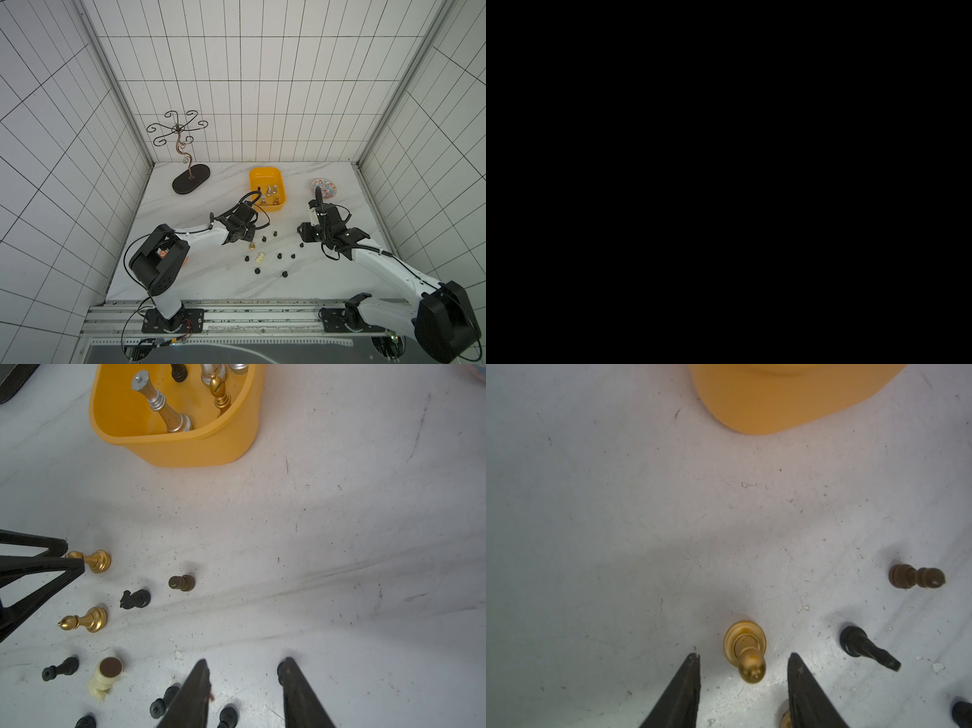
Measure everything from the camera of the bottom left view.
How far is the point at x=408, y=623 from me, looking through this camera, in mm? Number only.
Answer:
160
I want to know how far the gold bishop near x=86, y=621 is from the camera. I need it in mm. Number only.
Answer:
221
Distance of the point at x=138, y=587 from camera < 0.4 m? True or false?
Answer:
True.
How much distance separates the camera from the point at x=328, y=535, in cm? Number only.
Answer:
18.8
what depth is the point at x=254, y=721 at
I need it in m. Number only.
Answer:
0.177
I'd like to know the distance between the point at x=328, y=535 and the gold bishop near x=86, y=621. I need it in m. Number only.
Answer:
0.253
